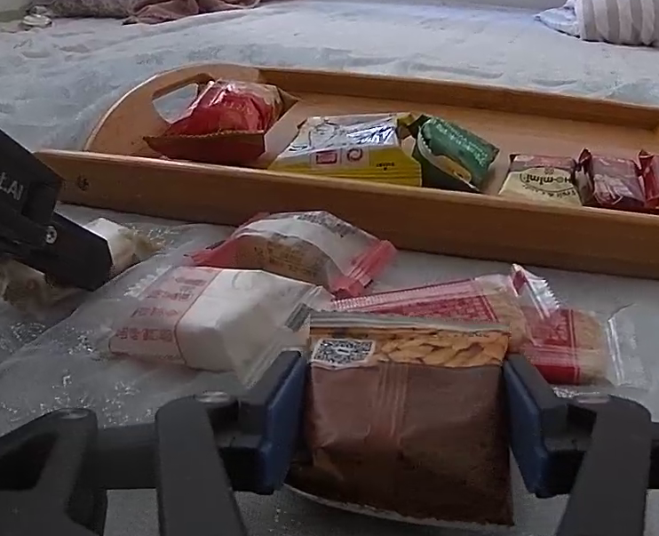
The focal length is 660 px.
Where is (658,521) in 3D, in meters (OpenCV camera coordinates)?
(0.067, 0.055, 0.120)

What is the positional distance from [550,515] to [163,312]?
0.118 metres

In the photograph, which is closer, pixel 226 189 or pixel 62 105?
pixel 226 189

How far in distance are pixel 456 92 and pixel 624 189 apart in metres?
0.222

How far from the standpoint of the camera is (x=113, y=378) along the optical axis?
0.180m

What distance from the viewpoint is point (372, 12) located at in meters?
1.282

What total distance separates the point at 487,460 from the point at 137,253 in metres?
0.166

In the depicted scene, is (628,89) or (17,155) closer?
(17,155)

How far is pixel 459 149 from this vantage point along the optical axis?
0.310 meters

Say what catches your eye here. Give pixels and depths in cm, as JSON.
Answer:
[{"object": "tray", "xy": [413, 219], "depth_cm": 26.0}, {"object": "brown peanut packet", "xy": [404, 423], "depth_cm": 12.5}]

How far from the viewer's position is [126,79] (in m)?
0.535

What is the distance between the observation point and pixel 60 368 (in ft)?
0.598

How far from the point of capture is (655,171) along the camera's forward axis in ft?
0.955

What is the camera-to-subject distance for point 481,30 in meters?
1.060

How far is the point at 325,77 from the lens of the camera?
19.28 inches

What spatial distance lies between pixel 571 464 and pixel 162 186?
0.233 meters

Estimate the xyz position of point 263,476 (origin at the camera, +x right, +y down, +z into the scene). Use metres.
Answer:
(-0.011, 0.032, 0.099)

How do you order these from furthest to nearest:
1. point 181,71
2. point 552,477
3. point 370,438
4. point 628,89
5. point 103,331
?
point 628,89 > point 181,71 > point 103,331 > point 370,438 > point 552,477
